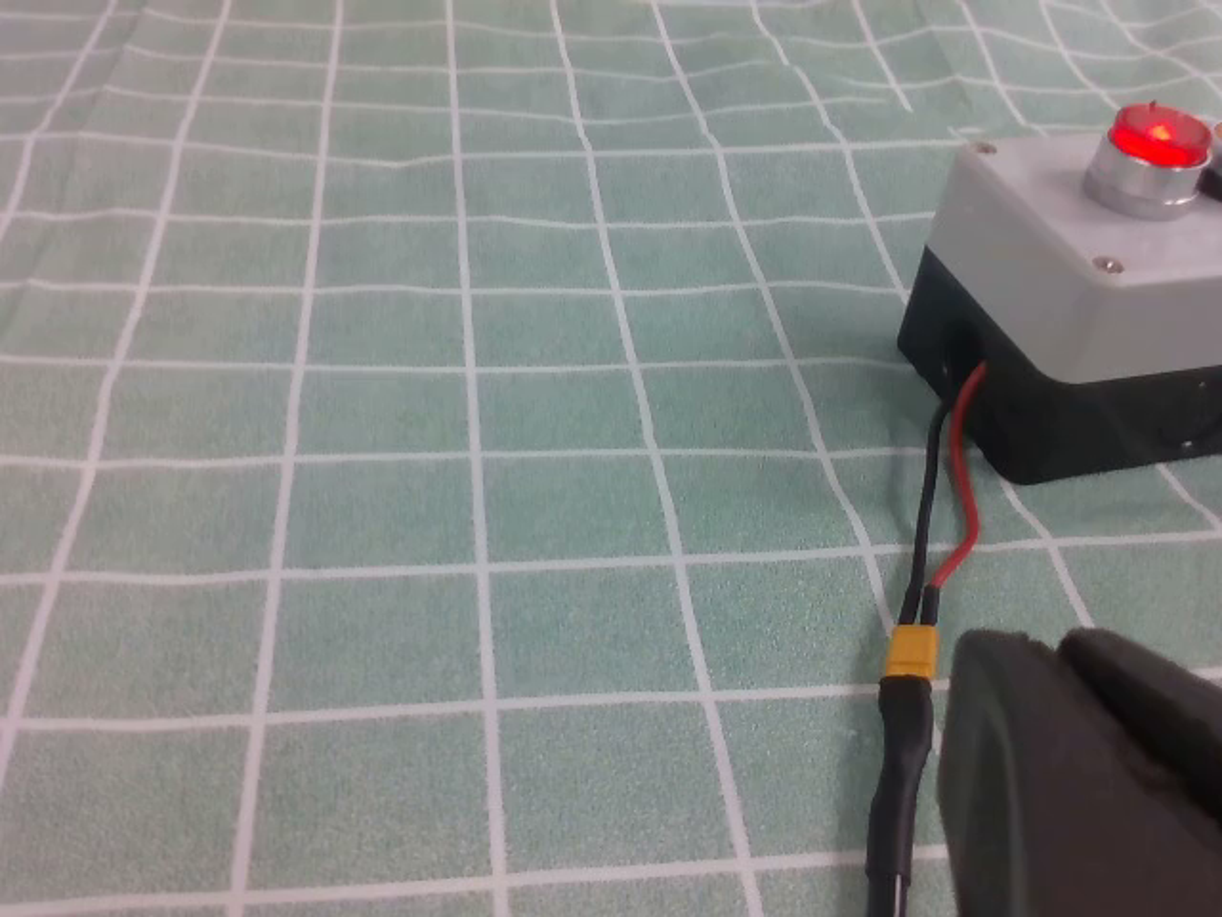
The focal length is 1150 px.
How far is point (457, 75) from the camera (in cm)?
47.1
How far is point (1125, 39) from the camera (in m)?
0.555
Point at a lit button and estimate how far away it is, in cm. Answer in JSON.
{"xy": [1159, 140], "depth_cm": 28.8}
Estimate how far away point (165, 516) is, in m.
0.284
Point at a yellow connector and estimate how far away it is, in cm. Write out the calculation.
Location: (911, 654)
Edge pixels: (888, 650), (935, 653)
Size in the image = √((935 - 888)² + (653 - 650)²) = 47 px
Actual size ≈ 1.0 cm
Distance from the camera = focal length × actual size / size in the image = 1150 × 1.0 / 47 = 24.5 cm
